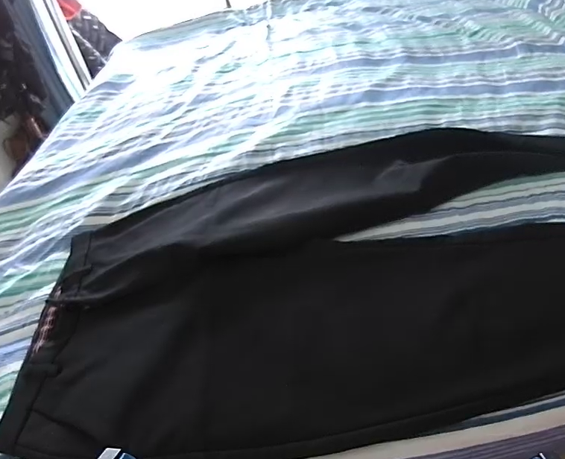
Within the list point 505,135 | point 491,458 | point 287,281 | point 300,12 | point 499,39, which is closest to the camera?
point 491,458

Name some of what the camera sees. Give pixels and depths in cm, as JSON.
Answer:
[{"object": "bed", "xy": [409, 76], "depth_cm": 78.3}]

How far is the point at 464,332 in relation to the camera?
1.086 feet

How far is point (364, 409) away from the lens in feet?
1.004

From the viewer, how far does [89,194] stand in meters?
0.732

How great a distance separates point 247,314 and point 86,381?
0.548 feet

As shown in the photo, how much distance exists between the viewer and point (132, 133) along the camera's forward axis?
882 millimetres

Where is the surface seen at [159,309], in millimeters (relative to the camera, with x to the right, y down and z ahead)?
(-120, 74, 436)

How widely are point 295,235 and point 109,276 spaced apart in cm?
21.5

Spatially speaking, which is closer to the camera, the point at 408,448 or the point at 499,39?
the point at 408,448

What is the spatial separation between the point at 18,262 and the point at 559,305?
72.3 cm

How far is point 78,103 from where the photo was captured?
1.149 metres

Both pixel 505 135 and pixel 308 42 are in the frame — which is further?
pixel 308 42

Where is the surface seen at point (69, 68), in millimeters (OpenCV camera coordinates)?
(-1393, -1106, 2698)

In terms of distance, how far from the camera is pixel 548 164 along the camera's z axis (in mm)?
472

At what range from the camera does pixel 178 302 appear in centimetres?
43.6

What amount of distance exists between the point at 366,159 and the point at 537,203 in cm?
21.4

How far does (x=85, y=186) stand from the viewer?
2.494 ft
